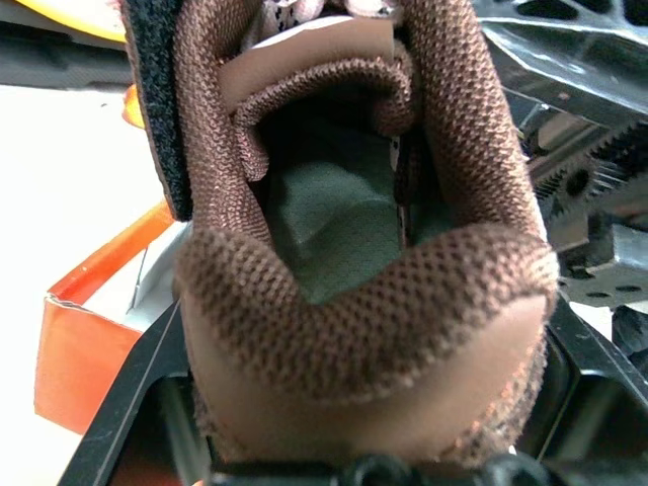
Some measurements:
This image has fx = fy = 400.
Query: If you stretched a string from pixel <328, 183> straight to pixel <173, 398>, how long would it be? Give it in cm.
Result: Close to 5.2 cm.
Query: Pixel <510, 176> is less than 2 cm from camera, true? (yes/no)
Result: No.
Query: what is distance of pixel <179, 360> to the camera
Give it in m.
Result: About 0.066 m from the camera.
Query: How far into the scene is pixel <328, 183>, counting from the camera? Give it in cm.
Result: 8.8 cm.
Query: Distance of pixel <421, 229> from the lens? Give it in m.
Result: 0.075 m from the camera.
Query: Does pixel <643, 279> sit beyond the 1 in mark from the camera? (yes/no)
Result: Yes.
